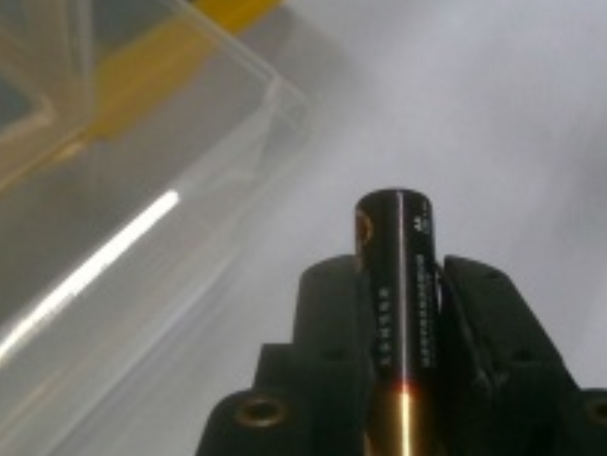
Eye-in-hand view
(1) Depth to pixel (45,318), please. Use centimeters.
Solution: I'd say 12 centimeters.
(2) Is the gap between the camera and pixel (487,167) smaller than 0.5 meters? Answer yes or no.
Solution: yes
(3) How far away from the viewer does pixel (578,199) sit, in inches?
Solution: Maybe 12 inches.
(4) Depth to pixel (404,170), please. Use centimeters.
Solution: Its depth is about 30 centimeters.
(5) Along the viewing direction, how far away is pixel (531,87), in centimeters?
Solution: The camera is 35 centimeters from pixel (531,87).
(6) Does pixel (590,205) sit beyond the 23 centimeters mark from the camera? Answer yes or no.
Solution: yes
